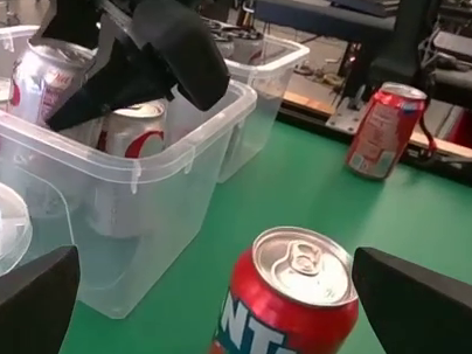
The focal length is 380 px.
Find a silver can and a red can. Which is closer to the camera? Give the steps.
Silver can: pixel (47, 181), depth ≈ 23.3 cm
Red can: pixel (289, 314), depth ≈ 16.7 cm
Depths: 16.7 < 23.3
Answer: red can
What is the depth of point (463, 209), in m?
0.493
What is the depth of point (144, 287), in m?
0.298
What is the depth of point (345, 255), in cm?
19.1
